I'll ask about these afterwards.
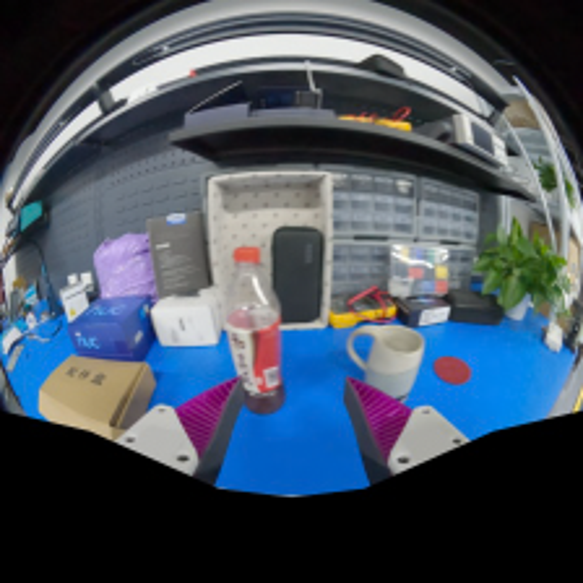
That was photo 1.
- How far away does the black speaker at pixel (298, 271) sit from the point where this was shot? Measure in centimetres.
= 47.3
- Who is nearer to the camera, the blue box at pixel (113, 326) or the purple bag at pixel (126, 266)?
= blue box
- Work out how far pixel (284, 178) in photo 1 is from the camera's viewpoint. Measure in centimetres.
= 42.0
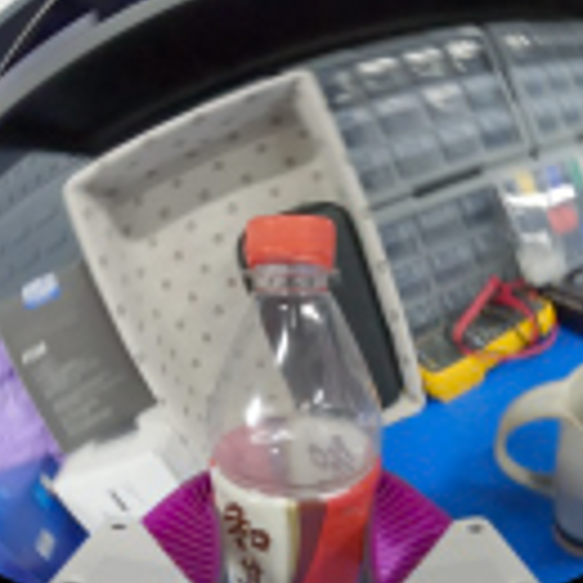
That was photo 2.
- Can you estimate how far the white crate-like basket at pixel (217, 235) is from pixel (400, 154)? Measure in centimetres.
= 22.0
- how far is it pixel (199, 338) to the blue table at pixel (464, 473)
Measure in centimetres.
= 30.2
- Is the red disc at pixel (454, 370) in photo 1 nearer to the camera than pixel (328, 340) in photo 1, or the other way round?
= red disc at pixel (454, 370) in photo 1
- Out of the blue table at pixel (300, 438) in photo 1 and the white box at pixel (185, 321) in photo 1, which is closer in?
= blue table
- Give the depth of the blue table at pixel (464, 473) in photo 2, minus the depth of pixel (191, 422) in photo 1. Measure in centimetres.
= 18.2
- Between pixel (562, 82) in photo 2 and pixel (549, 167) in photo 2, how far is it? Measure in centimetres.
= 16.5
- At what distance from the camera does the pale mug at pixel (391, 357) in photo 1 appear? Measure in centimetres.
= 26.3
